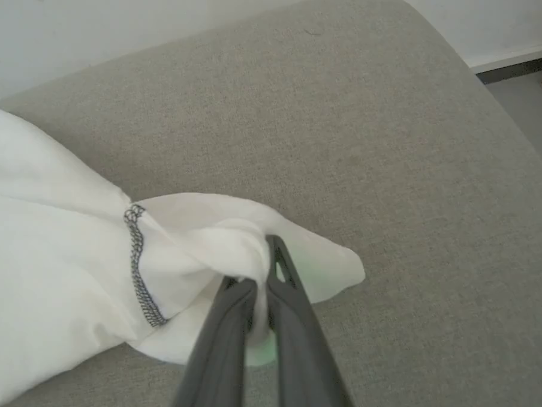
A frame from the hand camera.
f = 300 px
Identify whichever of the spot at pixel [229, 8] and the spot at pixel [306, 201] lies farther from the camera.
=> The spot at pixel [229, 8].
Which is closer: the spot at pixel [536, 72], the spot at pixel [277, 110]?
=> The spot at pixel [277, 110].
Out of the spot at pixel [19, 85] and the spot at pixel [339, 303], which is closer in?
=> The spot at pixel [339, 303].
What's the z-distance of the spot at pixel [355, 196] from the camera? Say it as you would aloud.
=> Twenty-two centimetres.
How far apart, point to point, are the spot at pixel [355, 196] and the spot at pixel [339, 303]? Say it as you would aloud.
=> Eight centimetres.
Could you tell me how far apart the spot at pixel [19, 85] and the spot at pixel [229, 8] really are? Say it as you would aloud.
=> Thirty-seven centimetres.
